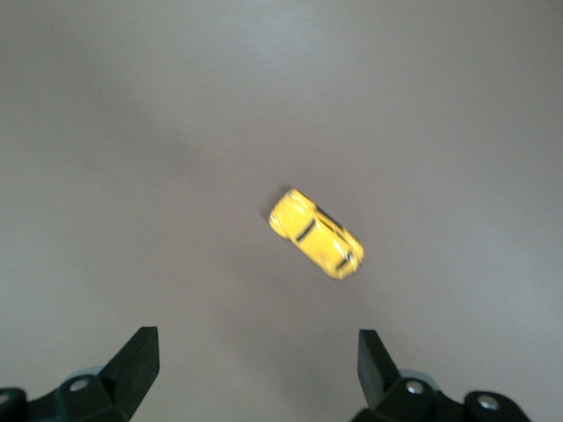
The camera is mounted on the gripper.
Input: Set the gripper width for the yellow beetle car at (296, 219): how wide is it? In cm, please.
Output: 4.6 cm wide.
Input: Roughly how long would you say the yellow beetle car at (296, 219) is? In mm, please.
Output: close to 105 mm
